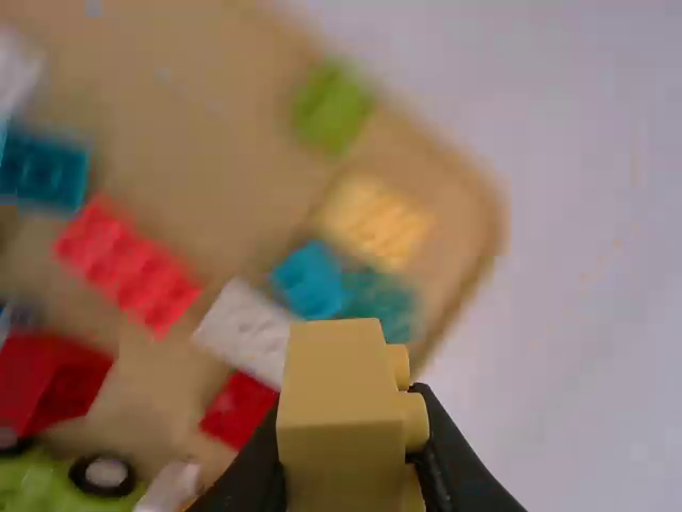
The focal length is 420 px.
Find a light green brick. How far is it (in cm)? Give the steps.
Position in the image: (331, 107)
Edge pixels: (310, 143), (353, 70)
Size in the image = sqrt((353 - 310)^2 + (143 - 70)^2) = 85 px
Physical size: about 4.0 cm
Depth = focal length * physical size / size in the image = 420 * 4.0 / 85 = 19.8 cm
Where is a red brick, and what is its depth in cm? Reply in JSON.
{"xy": [126, 267], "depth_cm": 18.1}
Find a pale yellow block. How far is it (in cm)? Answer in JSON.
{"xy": [343, 411], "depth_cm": 6.3}
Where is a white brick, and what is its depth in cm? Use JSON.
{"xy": [246, 332], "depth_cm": 18.9}
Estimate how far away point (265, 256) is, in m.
0.202
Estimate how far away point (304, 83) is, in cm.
19.9
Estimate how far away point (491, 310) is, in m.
0.225
